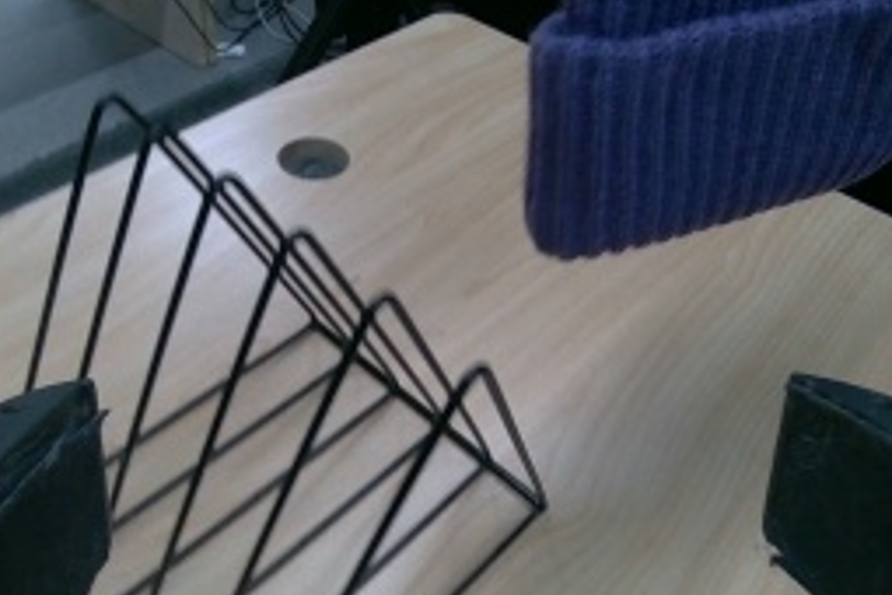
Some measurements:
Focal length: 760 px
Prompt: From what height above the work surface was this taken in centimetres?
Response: 31.1

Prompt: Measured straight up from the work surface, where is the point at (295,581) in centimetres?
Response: 0.0

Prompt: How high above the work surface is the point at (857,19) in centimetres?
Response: 22.6

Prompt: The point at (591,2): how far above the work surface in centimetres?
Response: 22.7

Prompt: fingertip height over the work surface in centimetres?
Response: 22.0

